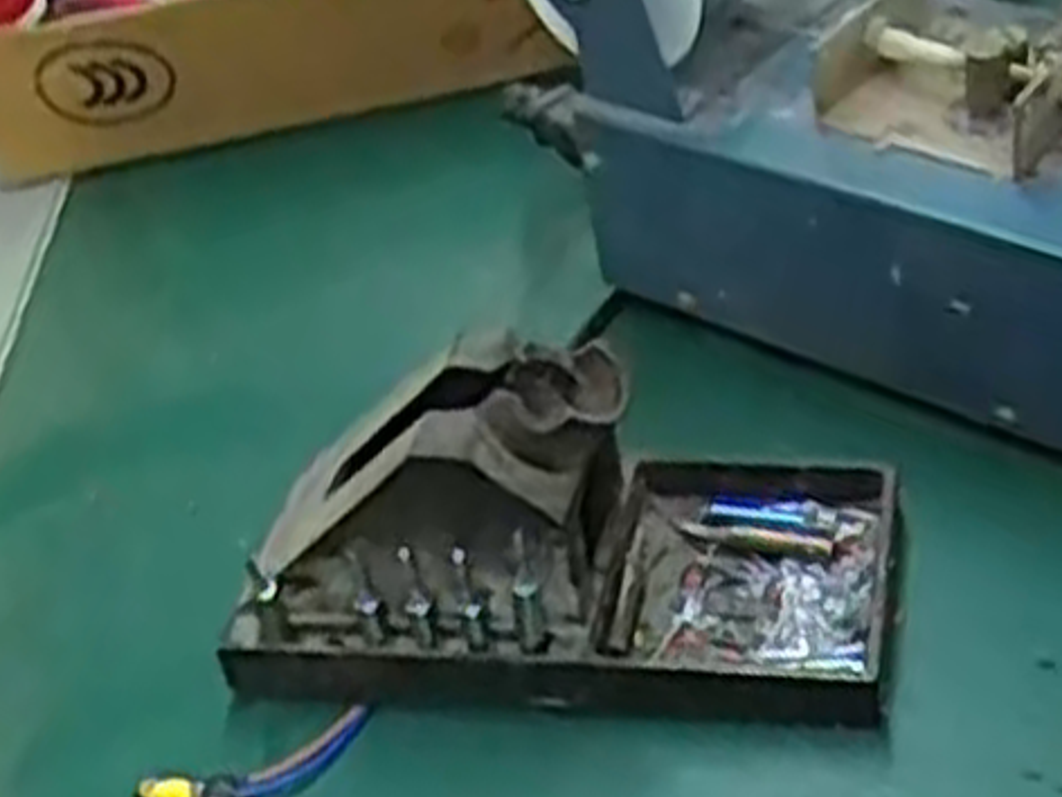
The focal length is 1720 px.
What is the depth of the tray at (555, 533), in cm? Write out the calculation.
Opposite edges: (246, 559), (898, 589)
Actual size ≈ 16.3 cm
Size in pixels = √((898 - 246)² + (589 - 559)²) = 653 px
Depth = focal length · actual size / size in pixels = 1720 · 16.3 / 653 = 42.9 cm
